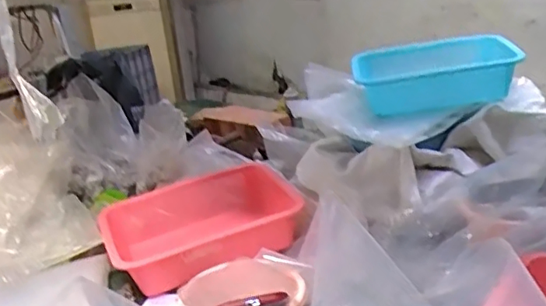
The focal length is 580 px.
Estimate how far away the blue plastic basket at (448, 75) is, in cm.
98.0
